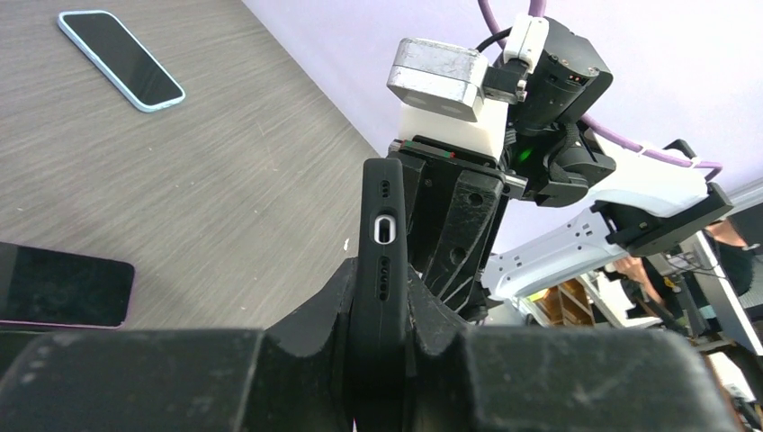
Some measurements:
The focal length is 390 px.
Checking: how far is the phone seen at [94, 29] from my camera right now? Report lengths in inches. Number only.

20.0

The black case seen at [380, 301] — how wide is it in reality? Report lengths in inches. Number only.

0.5

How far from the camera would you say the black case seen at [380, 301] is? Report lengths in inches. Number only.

3.5

